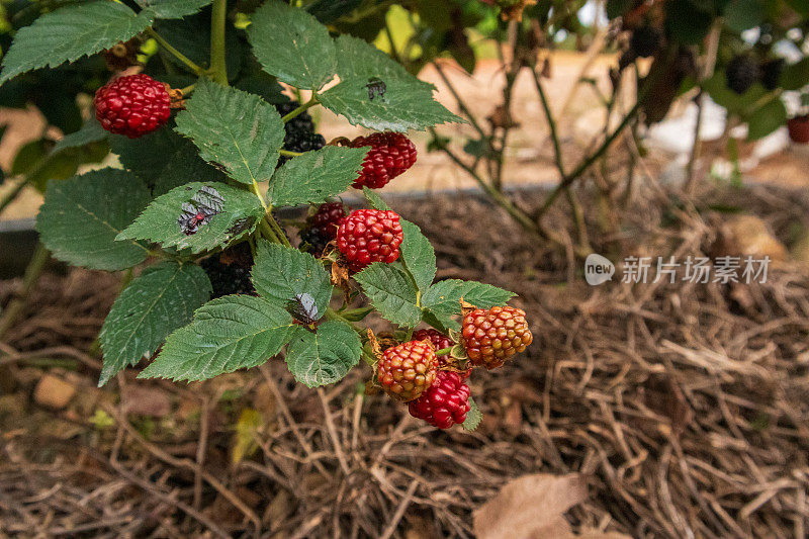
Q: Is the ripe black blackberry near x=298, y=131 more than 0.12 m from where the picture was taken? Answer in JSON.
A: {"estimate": true}
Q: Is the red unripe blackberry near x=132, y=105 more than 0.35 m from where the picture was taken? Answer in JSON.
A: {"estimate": false}
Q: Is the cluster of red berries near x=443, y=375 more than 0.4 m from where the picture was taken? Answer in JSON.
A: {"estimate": false}
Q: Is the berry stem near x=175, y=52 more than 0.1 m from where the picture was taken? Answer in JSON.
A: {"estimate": true}
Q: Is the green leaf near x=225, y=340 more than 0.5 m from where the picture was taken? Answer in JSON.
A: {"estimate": false}
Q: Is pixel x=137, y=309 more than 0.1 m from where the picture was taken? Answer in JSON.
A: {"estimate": true}
